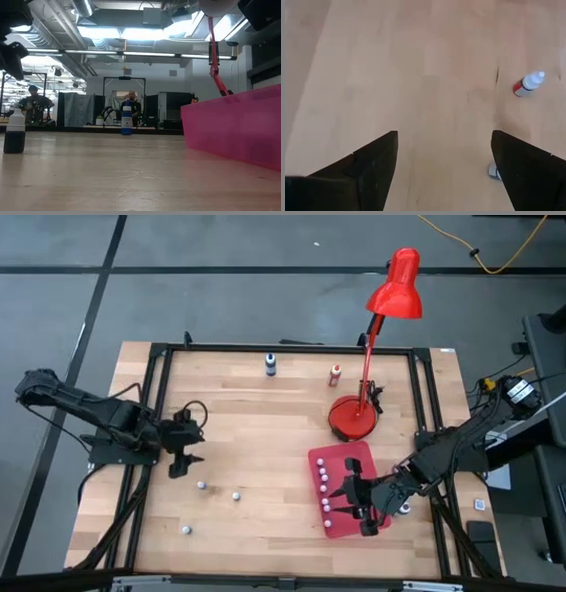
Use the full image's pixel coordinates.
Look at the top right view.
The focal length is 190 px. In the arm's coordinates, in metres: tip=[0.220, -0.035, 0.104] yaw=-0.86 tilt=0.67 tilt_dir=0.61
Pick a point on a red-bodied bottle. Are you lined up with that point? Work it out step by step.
Red-bodied bottle: at (528, 85)
Going straight down, the gripper lands at: (430, 155)
Error right in the picture ≈ 0.112 m
Error up in the picture ≈ 0.076 m
Picture right, in the arm's axes = (cos(yaw), sin(yaw)) = (cos(-0.86), sin(-0.86)) = (0.652, -0.758)
Picture up, in the arm's axes = (-sin(yaw), cos(yaw)) = (0.758, 0.652)
Move = error right · picture right + error up · picture up = 0.112 · (0.652, -0.758) + 0.076 · (0.758, 0.652) = (0.131, -0.035) m
Target = tip + move = (0.220, -0.035) + (0.131, -0.035) = (0.351, -0.070) m
Length of the move = √(0.131² + (-0.035)²) = 0.136 m
Lined up (within 0.02 m)? 0.136 ≥ 0.02, so no
